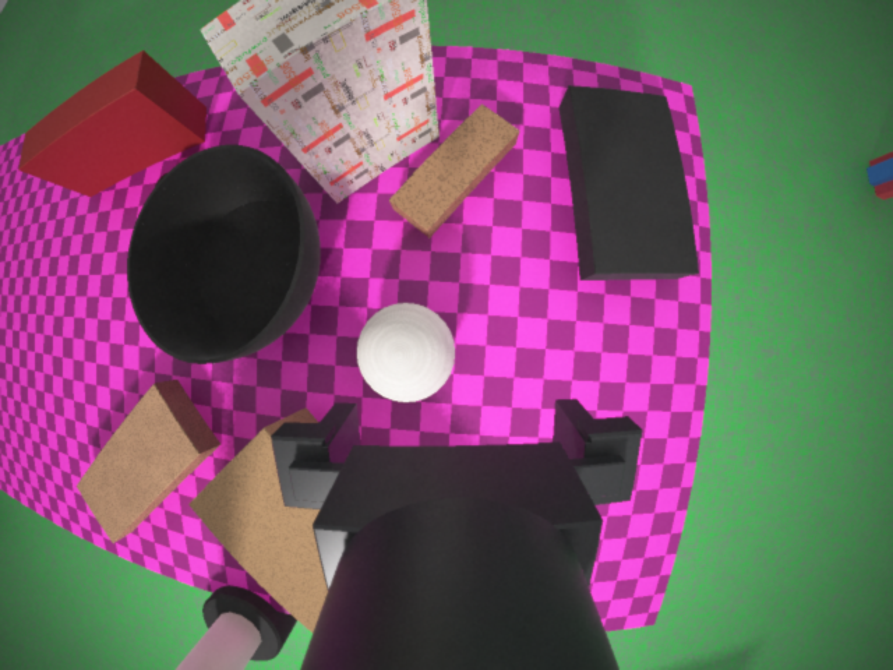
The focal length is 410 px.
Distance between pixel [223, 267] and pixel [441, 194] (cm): 19.1
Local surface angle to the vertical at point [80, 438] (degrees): 90
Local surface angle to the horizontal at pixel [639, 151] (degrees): 0
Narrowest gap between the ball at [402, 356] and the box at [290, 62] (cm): 9.9
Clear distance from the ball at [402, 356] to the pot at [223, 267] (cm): 4.4
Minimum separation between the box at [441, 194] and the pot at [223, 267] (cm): 5.5
